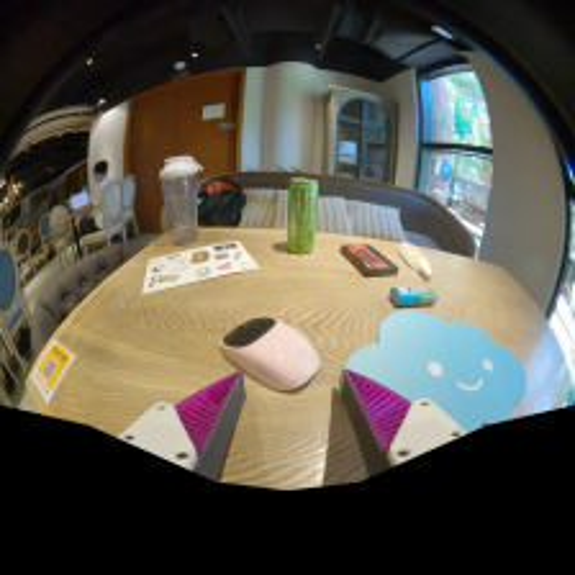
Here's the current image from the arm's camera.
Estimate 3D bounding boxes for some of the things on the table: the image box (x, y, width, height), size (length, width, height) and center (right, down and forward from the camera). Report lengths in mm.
1. pink computer mouse: [221, 318, 100, 72], [95, 54, 33], [-18, 65, 216] mm

